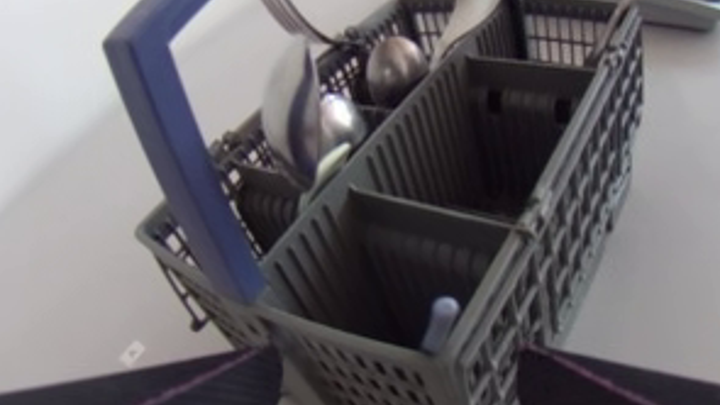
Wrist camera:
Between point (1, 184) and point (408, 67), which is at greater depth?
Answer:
Point (1, 184)
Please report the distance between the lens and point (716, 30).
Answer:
412 mm
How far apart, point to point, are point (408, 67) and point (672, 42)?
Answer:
317 mm
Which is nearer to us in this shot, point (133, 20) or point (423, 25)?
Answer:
Point (133, 20)
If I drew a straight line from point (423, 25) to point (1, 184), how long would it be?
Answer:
546 mm
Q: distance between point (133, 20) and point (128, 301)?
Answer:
301 mm
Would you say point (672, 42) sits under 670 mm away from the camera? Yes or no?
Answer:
Yes
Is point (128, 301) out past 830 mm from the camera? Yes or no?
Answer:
No
